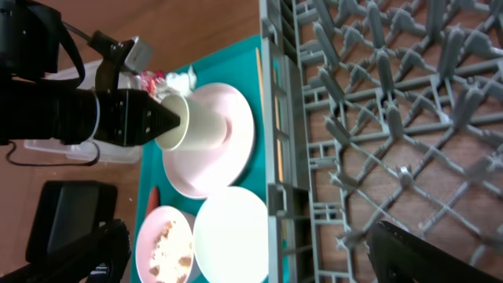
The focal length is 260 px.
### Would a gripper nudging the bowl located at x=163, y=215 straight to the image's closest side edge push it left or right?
left

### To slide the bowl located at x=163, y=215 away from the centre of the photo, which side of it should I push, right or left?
right

